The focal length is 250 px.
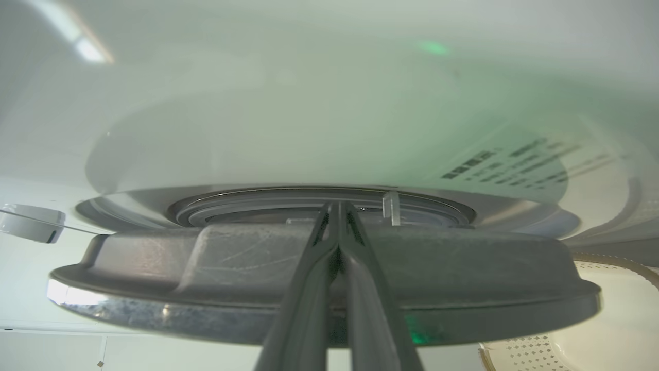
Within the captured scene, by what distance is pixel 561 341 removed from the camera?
0.399m

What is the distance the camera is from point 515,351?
40.1 centimetres
